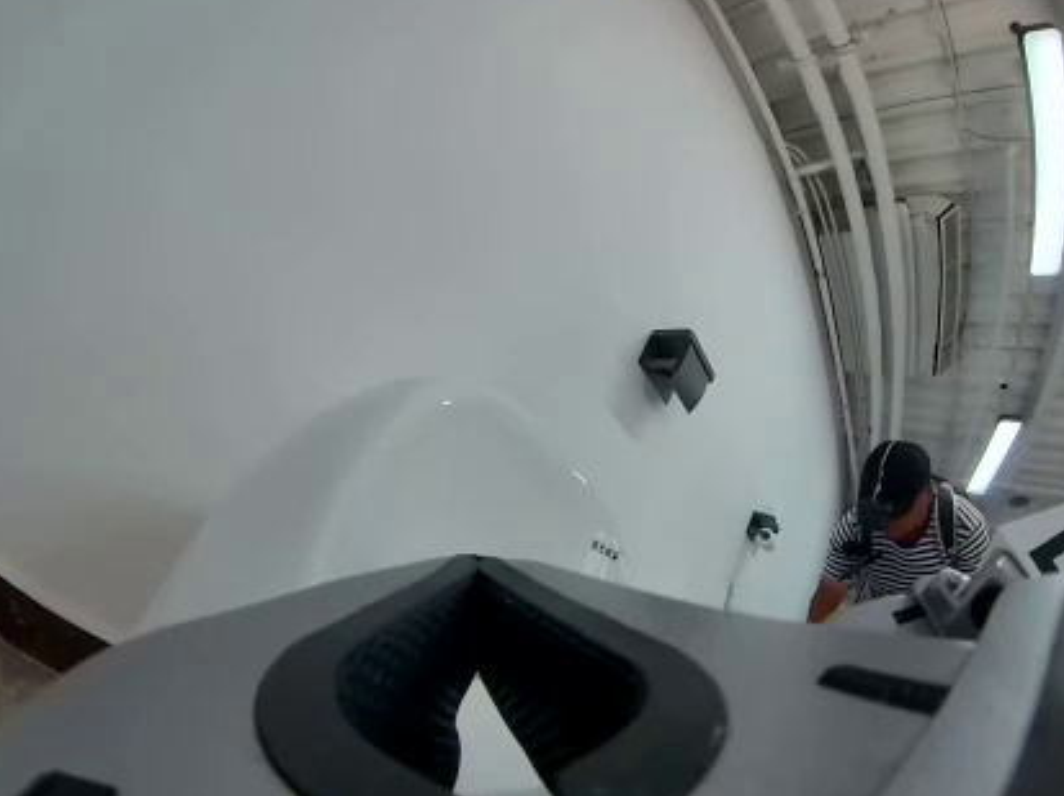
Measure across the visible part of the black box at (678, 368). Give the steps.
Physical span ≈ 19.8 cm
Endpoints: (656, 331), (698, 403)
Apparent span = √((698 − 656)² + (403 − 331)²) = 83 px
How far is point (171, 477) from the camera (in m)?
0.412
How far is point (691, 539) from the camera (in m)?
1.049
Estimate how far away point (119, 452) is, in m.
0.377
